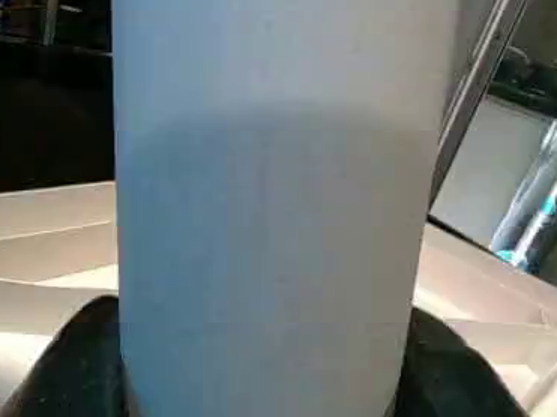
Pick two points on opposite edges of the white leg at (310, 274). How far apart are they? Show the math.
Actual size ≈ 3.8 cm
Endpoints: (122, 274), (413, 274)
Apparent size = 413 - 122 = 291 px
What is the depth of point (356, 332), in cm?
7.3
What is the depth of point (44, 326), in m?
0.34
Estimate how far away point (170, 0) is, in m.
0.06
